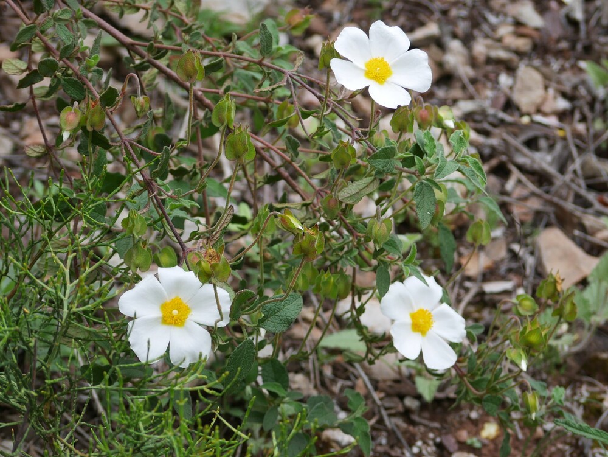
breadth of the white petal located at x=143, y=299 (cm)	1.6
est. length of the flower bud located at x=70, y=120 (cm)	1.4
camera range to the green leaf located at x=239, y=364 (cm)	33.5
width (the flower bud located at x=70, y=120) (cm)	0.8
object length the green leaf located at x=239, y=364 (cm)	2.0
